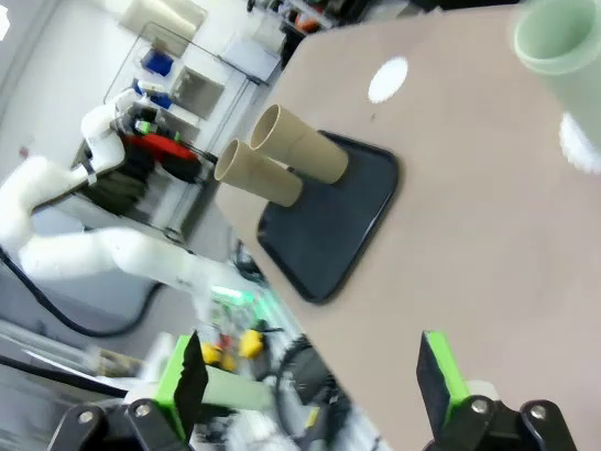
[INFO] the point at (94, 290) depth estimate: 397.5 centimeters
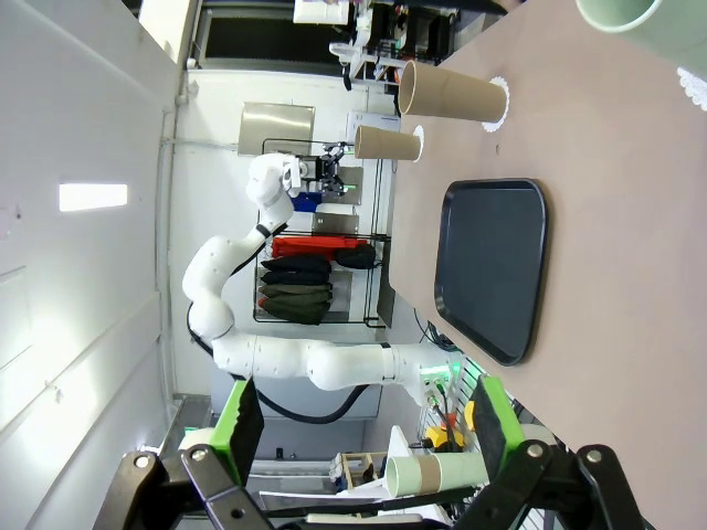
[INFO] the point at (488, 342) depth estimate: 60.3 centimeters
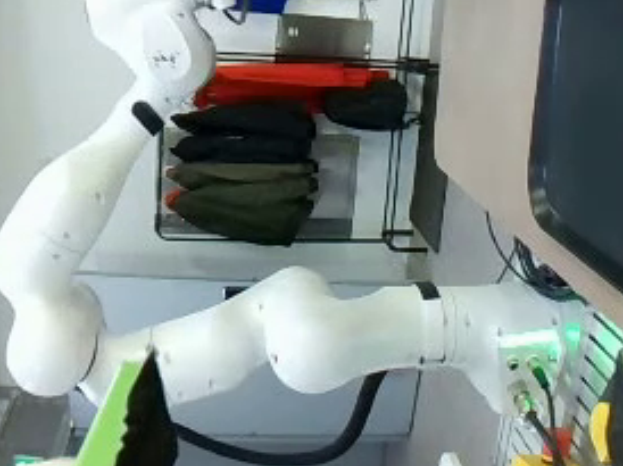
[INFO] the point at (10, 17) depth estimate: 414.9 centimeters
